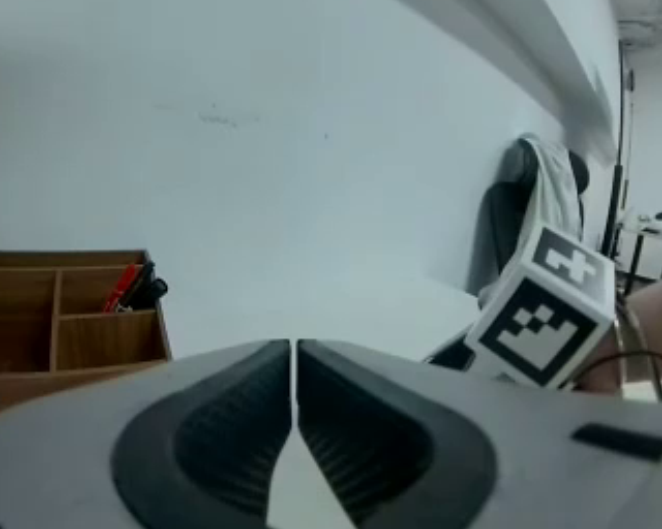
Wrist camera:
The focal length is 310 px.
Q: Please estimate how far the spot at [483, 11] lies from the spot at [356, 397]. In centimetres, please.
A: Roughly 101.2 cm in a straight line.
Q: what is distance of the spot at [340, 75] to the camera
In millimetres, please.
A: I'd say 440 mm.
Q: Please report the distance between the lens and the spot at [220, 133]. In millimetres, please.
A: It's about 356 mm away.
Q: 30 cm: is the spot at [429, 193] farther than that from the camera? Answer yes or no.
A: yes
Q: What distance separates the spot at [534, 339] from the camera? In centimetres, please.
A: It's about 17.3 cm away.
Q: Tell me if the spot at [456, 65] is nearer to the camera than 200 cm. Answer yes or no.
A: yes
